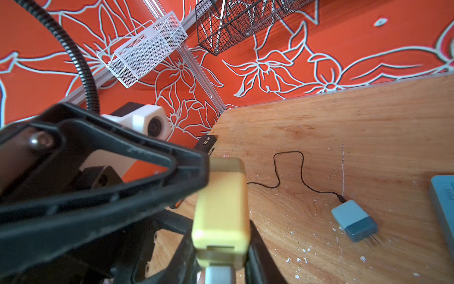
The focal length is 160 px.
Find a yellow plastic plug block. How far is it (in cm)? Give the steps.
Pixel: (221, 229)
Endpoints: (194, 212), (248, 213)
Size in the image = √((248 − 194)² + (213 − 212)²) = 54 px
Real size ≈ 2.5 cm
Depth = focal length × real size / size in the image = 160 × 2.5 / 54 = 7.4 cm
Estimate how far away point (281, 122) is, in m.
0.546
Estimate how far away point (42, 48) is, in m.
0.447
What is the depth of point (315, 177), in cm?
35.5
